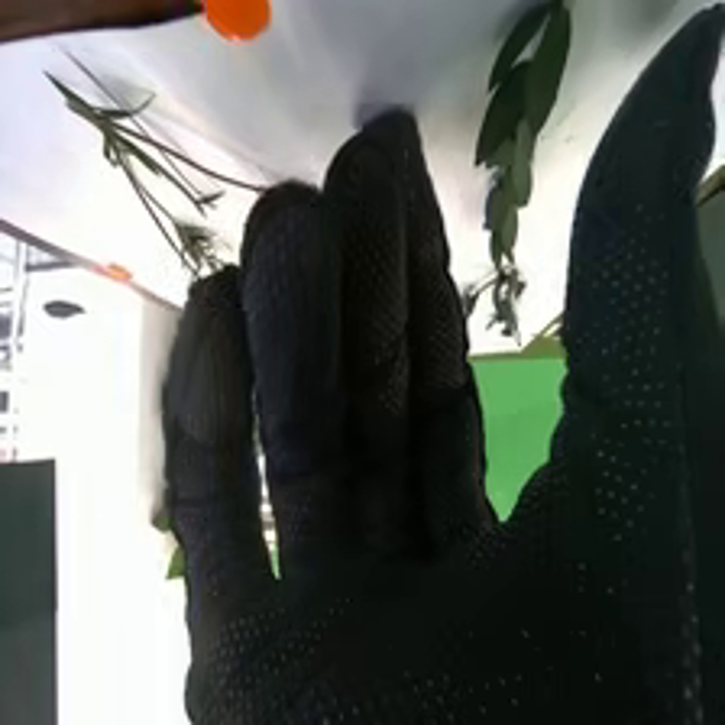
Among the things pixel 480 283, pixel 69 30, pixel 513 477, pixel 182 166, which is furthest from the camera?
pixel 513 477

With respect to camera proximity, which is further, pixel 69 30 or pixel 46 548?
pixel 46 548

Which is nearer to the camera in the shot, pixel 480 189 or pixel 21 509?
pixel 480 189

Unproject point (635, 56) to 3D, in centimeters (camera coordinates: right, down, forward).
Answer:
(8.3, -5.2, 11.1)

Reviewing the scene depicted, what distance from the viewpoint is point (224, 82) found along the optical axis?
0.109 metres

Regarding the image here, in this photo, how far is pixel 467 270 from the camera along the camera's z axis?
0.228 metres

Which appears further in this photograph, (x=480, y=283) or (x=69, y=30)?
(x=480, y=283)

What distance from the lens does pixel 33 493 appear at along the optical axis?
2.104 ft

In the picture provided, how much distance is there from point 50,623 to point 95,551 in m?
2.462

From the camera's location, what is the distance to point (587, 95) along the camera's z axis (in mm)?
121

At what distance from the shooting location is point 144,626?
269.7 cm

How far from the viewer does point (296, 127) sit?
124mm

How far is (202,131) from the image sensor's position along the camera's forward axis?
0.125 m

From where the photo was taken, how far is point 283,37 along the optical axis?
0.096 metres

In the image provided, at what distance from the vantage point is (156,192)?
154mm

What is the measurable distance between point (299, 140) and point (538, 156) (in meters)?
0.095

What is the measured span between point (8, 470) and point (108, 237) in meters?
0.650

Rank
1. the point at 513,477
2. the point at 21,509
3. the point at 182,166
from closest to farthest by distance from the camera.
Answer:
the point at 182,166
the point at 21,509
the point at 513,477

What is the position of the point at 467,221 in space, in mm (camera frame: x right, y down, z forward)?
(50, -38, 180)

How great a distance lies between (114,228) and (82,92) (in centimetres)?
7.9

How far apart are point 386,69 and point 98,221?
0.497ft

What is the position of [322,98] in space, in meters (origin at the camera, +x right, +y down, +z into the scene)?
(-0.014, -0.046, 0.114)

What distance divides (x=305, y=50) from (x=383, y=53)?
0.070 ft
